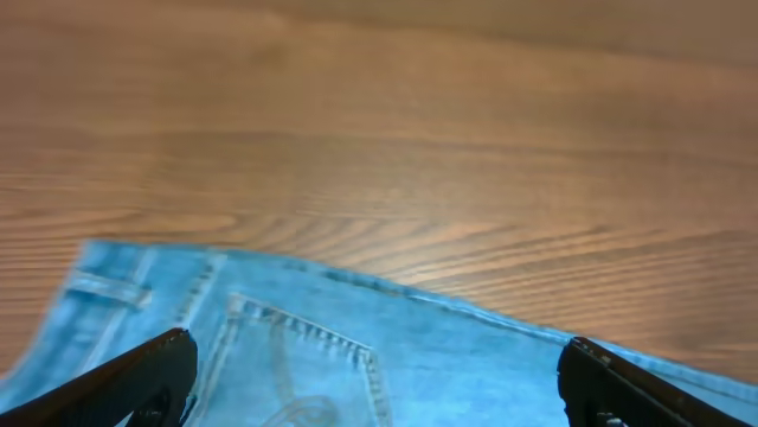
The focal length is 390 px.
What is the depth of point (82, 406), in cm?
6.0
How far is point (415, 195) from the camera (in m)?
0.377
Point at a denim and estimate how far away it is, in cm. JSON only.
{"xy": [335, 348], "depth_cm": 29.6}
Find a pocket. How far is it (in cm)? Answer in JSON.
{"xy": [290, 375], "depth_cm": 28.5}
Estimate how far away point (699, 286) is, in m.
0.391
